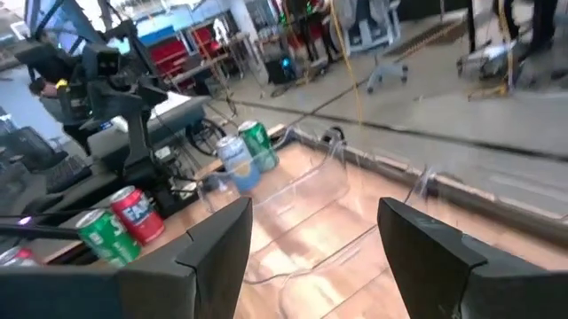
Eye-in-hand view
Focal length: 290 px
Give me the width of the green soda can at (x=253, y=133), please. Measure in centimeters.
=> Roughly 5.5 cm.
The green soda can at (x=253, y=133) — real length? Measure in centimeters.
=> I make the green soda can at (x=253, y=133) about 13.0 cm.
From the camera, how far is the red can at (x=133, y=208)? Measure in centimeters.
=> The depth is 58.7 cm.
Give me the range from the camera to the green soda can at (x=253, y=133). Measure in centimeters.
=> That's 66.8 cm.
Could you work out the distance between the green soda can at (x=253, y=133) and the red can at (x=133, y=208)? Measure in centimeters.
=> ~29.9 cm
